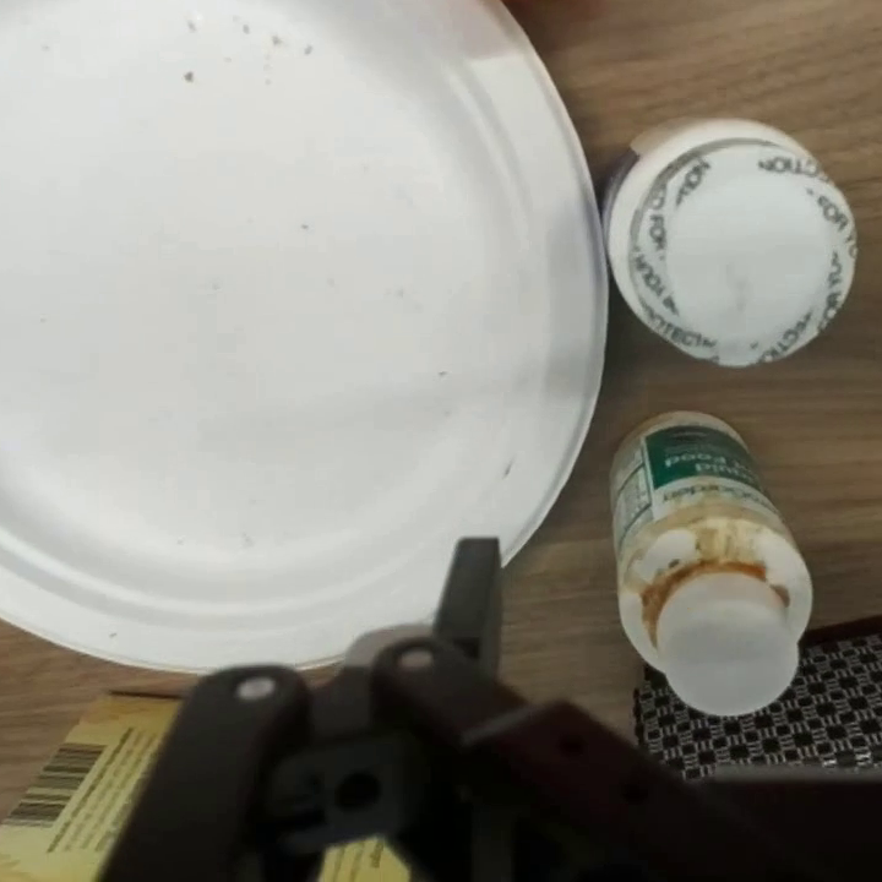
### To pick up the green-labelled bottle @ [724, 528], how wide is it across? Give it in m. A rough figure will do.
0.04

### Which is closer: the white pill bottle @ [740, 246], the green-labelled bottle @ [724, 528]?
white pill bottle

### distance from the white pill bottle @ [740, 246] to the green-labelled bottle @ [724, 528]? Give it in m. A rough figure will do.
0.06

